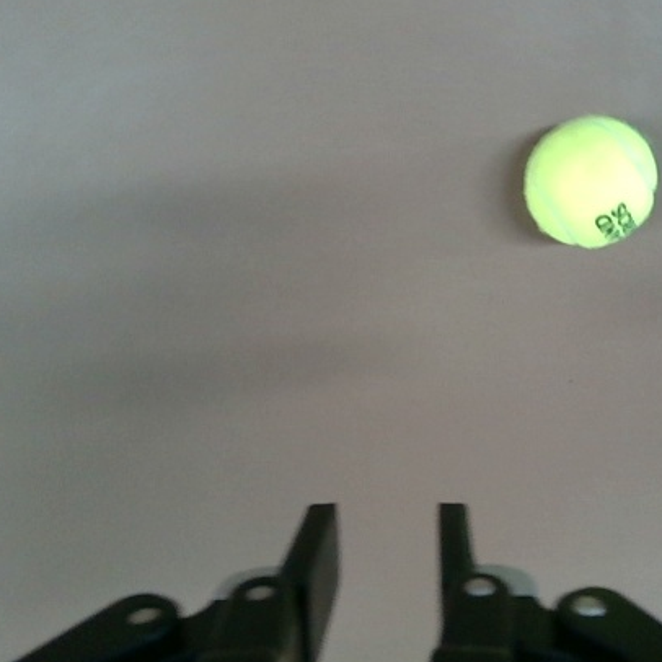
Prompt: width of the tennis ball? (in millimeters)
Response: ~68 mm

